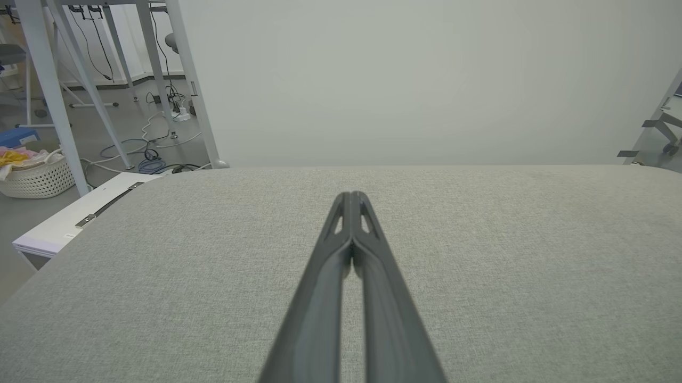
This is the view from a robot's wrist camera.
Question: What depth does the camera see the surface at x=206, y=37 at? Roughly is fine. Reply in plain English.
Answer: 0.56 m.

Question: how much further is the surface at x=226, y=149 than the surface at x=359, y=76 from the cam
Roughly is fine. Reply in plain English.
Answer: Just about 0.11 m.

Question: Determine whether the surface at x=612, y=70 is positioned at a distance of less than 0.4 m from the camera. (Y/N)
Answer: N

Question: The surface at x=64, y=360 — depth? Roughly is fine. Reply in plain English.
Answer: It's roughly 0.20 m from the lens.

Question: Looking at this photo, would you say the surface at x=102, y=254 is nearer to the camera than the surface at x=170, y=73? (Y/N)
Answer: Y

